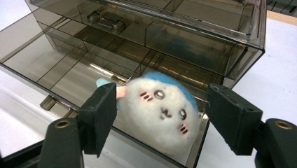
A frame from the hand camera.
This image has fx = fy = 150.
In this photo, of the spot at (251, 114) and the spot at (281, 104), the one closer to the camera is the spot at (251, 114).
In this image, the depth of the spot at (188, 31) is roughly 10.5 centimeters.
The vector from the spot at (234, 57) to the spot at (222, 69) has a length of 1.4 centimeters.
